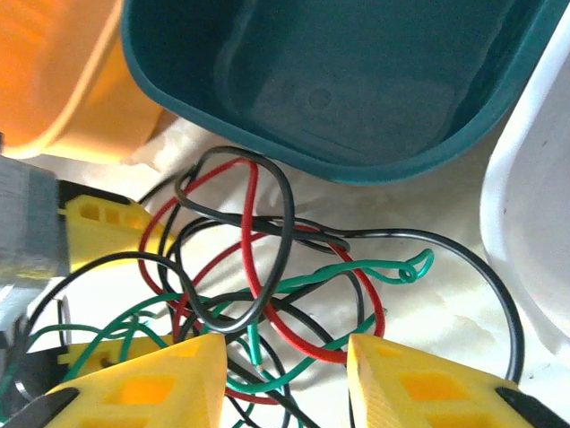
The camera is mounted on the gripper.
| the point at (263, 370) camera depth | 18.0 centimeters |
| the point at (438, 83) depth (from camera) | 16.7 centimeters |
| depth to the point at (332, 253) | 17.8 centimeters |
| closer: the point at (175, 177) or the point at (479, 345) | the point at (479, 345) |
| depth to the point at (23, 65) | 27.6 centimeters |
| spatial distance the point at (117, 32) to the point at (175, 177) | 8.5 centimeters |
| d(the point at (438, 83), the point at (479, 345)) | 12.1 centimeters |
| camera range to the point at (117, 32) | 16.6 centimeters |
